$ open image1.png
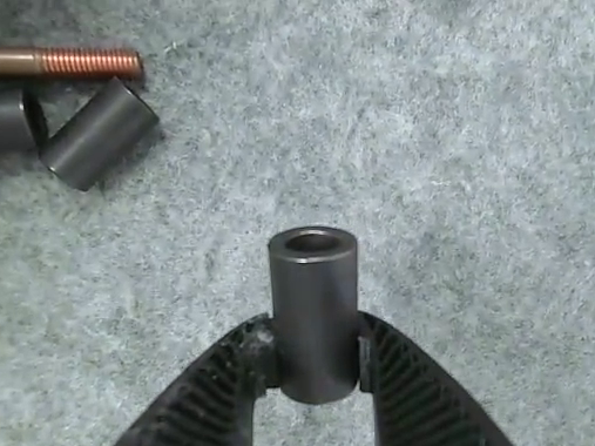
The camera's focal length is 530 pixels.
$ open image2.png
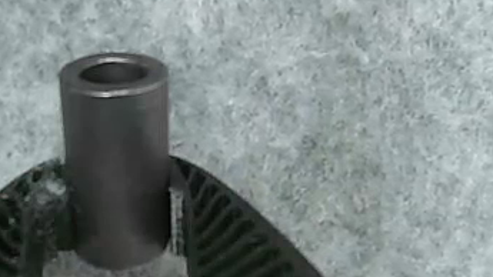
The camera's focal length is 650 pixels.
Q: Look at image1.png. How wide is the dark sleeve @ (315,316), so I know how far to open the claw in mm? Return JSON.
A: {"result_mm": 19}
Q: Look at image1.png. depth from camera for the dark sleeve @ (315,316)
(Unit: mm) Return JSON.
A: {"result_mm": 111}
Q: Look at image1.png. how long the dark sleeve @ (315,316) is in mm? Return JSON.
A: {"result_mm": 40}
